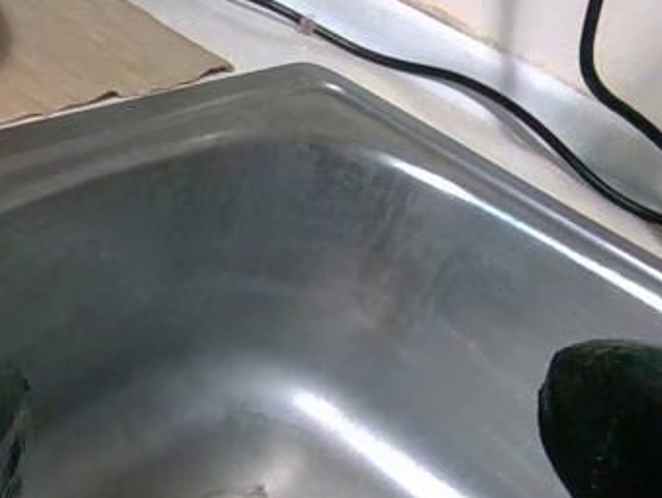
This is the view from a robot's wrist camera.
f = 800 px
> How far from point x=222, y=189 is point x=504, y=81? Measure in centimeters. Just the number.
20.8
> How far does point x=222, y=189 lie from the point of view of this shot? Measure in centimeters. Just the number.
38.7
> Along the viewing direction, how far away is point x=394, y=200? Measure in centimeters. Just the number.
42.5
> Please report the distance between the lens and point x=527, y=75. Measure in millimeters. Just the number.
499
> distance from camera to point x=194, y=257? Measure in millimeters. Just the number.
402
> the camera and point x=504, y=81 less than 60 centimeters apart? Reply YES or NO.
YES.
